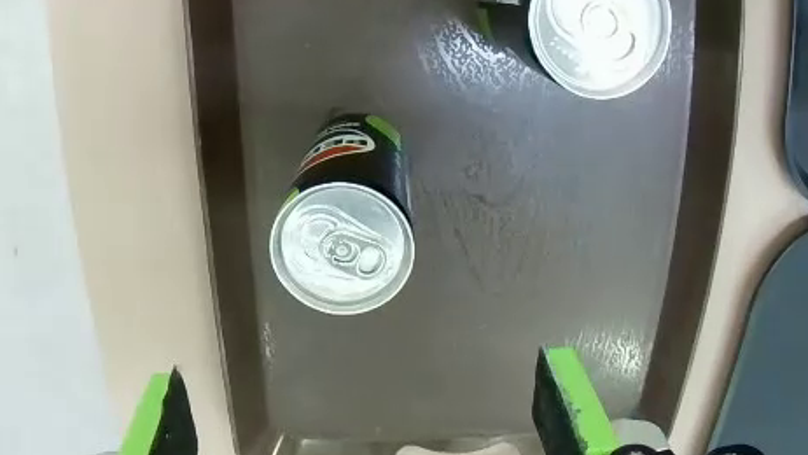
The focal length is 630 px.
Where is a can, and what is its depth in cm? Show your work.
Location: (341, 235)
Edge pixels: (277, 214), (410, 214)
Size in the image = 410 - 277 = 133 px
Actual size ~ 4.7 cm
Depth = focal length * actual size / size in the image = 630 * 4.7 / 133 = 22.3 cm
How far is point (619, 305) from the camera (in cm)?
35.5
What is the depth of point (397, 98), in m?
0.326
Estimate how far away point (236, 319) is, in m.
0.365
